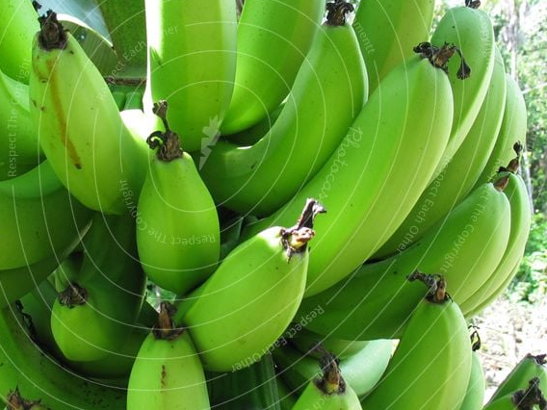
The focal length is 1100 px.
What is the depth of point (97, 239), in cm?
53.6
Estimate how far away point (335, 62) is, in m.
0.502
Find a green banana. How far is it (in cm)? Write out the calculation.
Position in the image: (377, 168)
Endpoints: (306, 295), (449, 47)
Size in the image = √((449 - 306)² + (295 - 47)²) = 286 px
True size ≈ 12.5 cm
Distance from the camera = focal length · true size / size in the image = 1100 · 12.5 / 286 = 48.1 cm
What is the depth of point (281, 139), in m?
0.519
